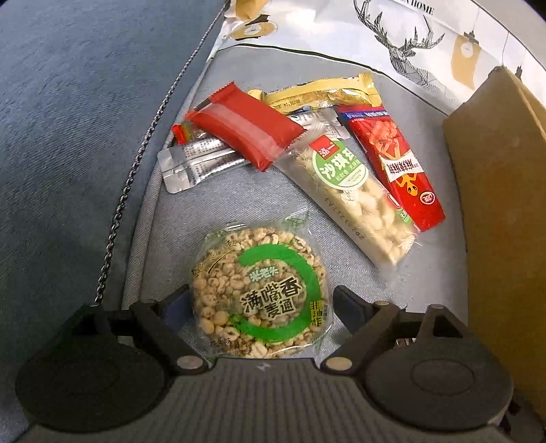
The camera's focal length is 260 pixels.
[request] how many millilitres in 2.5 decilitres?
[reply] 2.5 decilitres is 250 millilitres.
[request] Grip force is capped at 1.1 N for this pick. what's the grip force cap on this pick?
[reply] The grip force is capped at 1.1 N.
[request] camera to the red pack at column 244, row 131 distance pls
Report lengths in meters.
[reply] 0.175 meters
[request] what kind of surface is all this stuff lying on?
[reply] It's lying on a plain grey surface that looks like fabric.
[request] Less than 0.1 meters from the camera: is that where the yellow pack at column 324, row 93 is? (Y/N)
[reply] N
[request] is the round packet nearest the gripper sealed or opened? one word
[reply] Sealed
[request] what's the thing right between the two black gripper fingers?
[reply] a round, clear-wrapped puffed snack
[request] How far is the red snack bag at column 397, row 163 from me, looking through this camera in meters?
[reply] 0.207 meters
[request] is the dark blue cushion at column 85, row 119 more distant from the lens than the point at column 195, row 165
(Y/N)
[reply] N
